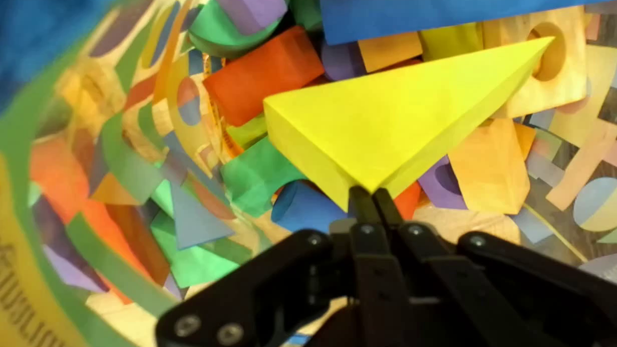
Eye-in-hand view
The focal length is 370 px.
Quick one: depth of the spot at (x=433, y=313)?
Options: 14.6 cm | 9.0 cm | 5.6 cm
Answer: 9.0 cm
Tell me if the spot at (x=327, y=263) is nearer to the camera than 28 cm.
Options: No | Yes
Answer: Yes
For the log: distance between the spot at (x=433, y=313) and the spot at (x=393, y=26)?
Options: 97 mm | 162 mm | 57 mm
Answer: 162 mm
